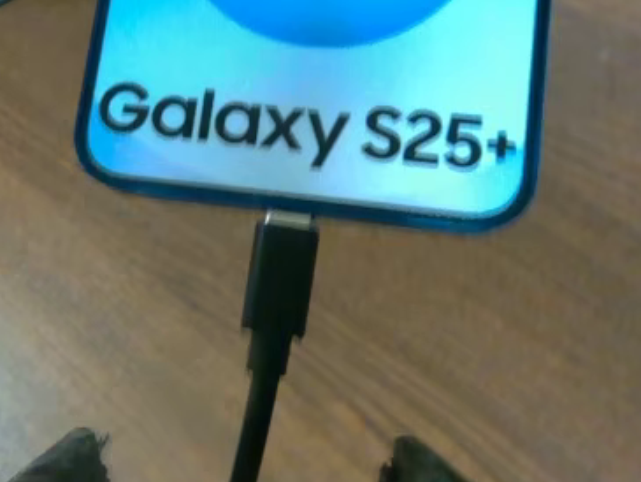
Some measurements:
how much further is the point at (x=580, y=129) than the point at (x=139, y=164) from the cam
9.3 inches.

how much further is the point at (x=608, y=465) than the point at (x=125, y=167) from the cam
6.7 inches.

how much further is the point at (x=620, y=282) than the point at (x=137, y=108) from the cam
7.9 inches.

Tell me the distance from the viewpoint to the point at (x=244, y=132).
3.6 inches.

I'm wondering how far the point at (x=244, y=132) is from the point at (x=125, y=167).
0.8 inches.

